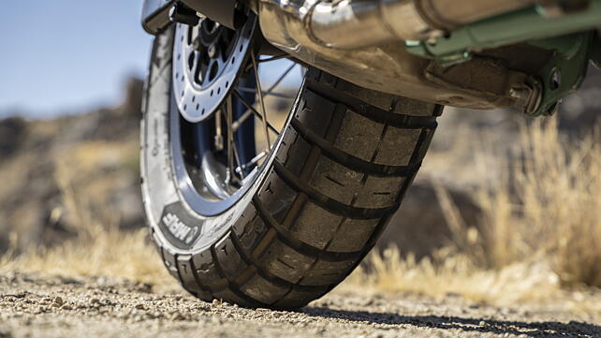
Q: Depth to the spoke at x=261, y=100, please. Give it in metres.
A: about 1.42 m
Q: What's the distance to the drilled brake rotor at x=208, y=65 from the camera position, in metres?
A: about 1.56 m
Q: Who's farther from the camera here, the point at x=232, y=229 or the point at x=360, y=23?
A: the point at x=232, y=229
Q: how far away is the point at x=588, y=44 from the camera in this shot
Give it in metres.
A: about 1.19 m
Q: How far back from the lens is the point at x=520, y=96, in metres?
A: about 1.19 m
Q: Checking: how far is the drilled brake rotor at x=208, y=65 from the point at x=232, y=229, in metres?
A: about 0.28 m
